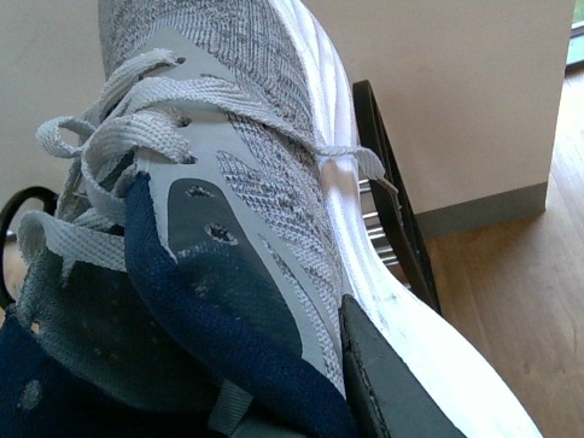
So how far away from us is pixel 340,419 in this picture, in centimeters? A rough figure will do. Roughly 7 cm from the viewpoint.
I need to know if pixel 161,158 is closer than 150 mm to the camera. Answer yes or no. Yes
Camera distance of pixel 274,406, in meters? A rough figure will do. Somewhere near 0.07 m.
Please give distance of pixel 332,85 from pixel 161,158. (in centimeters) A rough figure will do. Approximately 9 cm.
